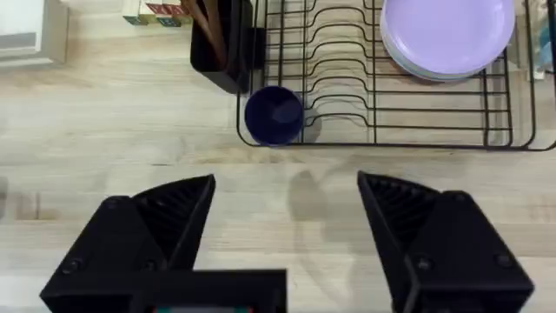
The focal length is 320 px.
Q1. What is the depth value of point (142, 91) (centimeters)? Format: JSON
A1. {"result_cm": 54.5}

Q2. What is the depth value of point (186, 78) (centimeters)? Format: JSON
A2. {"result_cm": 54.0}

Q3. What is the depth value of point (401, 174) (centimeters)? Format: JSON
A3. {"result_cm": 48.1}

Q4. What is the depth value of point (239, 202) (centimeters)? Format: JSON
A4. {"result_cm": 50.2}

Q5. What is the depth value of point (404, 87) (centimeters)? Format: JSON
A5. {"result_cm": 49.6}

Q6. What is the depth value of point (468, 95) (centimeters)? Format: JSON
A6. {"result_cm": 48.3}

